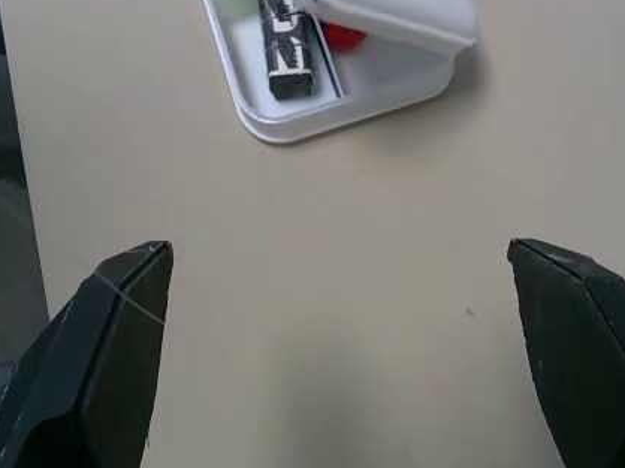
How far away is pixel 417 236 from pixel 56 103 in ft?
0.51

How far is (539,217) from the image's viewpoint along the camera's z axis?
0.21 metres

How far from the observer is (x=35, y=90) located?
0.24m

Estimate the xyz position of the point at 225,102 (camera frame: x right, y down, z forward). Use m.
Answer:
(-0.035, -0.052, 0.229)

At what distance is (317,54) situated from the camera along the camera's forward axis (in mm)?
220

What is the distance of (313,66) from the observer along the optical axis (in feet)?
0.71

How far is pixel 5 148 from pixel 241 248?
0.926 feet

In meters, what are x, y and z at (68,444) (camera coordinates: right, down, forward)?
(-0.032, 0.028, 0.076)

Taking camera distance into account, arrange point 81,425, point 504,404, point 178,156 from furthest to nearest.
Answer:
1. point 178,156
2. point 504,404
3. point 81,425

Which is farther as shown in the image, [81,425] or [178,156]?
[178,156]

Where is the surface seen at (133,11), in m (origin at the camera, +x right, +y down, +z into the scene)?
(-0.076, -0.095, 0.246)

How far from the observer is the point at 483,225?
0.21 meters

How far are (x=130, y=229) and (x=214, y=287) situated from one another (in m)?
0.04

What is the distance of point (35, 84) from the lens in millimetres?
241

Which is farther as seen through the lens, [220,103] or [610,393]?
[220,103]

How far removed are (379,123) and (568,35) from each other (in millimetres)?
80

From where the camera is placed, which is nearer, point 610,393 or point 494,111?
point 610,393

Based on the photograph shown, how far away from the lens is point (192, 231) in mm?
217

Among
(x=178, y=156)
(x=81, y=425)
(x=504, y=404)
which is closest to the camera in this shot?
(x=81, y=425)

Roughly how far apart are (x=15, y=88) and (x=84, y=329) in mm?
195

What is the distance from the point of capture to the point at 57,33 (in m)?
0.25

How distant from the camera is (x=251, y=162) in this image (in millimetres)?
222

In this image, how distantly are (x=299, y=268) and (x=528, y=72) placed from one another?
0.11 metres
